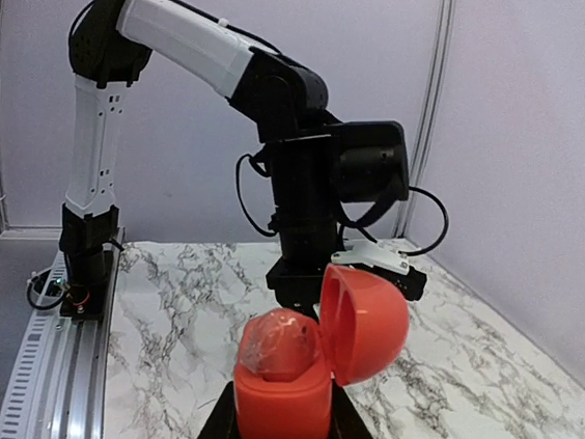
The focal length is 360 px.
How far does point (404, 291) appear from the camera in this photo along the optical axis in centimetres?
31.6

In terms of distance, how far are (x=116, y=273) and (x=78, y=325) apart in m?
0.152

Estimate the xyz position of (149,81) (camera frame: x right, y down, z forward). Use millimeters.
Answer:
(-281, -273, 633)

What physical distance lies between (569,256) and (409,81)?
57.0 centimetres

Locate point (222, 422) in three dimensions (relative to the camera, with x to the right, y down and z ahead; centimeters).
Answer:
(-1.6, 4.6, 7.1)

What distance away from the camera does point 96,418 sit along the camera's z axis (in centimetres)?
31.1

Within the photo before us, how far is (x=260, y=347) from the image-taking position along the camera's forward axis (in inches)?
2.55

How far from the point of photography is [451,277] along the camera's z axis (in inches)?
29.88

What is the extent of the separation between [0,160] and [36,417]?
55.8 cm

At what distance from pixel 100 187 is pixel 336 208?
0.327 m

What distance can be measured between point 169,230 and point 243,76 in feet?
1.825

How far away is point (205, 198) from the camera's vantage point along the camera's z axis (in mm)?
774

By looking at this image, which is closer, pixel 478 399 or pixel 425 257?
pixel 478 399

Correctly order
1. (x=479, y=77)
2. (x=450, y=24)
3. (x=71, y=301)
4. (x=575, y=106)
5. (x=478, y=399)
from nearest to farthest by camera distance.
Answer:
(x=478, y=399) < (x=71, y=301) < (x=575, y=106) < (x=479, y=77) < (x=450, y=24)

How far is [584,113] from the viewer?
0.484 metres

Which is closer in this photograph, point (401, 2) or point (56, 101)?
point (56, 101)

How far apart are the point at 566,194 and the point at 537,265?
149mm

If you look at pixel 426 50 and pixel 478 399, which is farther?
pixel 426 50

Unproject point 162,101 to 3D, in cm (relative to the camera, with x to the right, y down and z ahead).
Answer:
(-26.1, -23.8, 65.9)

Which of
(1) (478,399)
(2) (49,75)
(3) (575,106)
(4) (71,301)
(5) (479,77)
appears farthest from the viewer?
(5) (479,77)

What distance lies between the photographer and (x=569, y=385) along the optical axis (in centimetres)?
43.8

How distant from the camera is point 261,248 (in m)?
0.760

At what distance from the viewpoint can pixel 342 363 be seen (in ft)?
0.214
